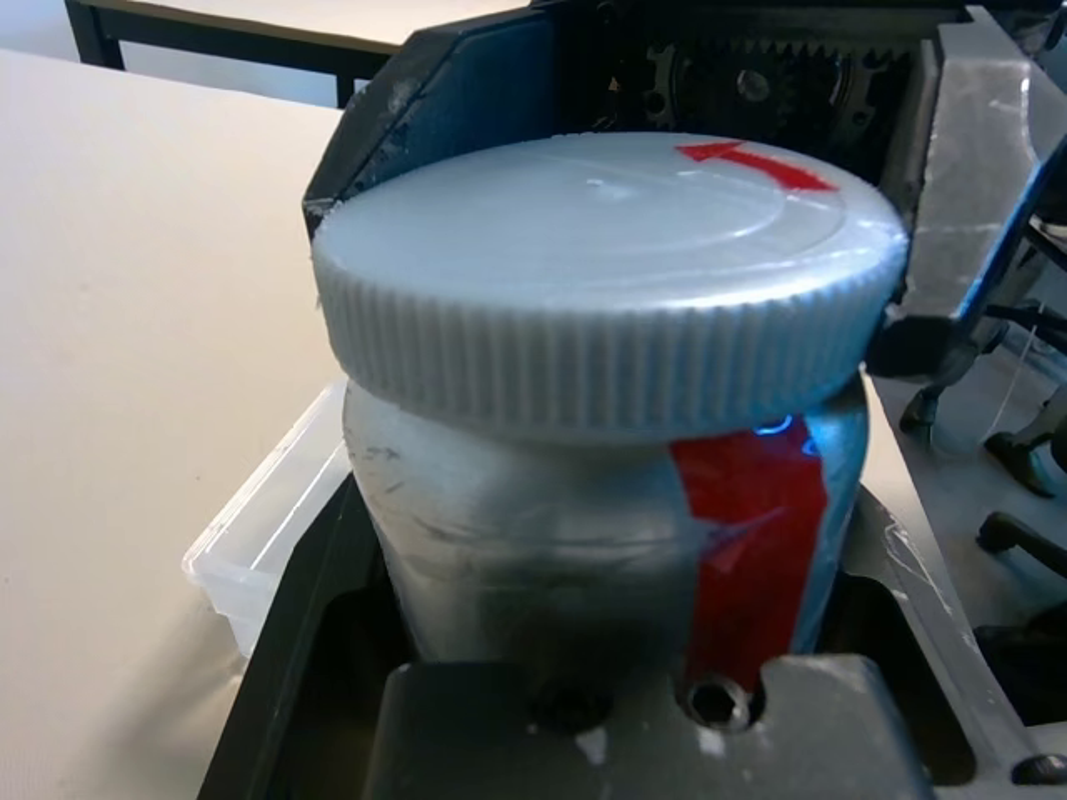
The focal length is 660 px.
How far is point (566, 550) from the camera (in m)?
0.064
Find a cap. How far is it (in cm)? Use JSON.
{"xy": [587, 287], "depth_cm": 5.5}
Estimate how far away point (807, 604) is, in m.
0.074
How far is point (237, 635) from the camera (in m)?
0.195
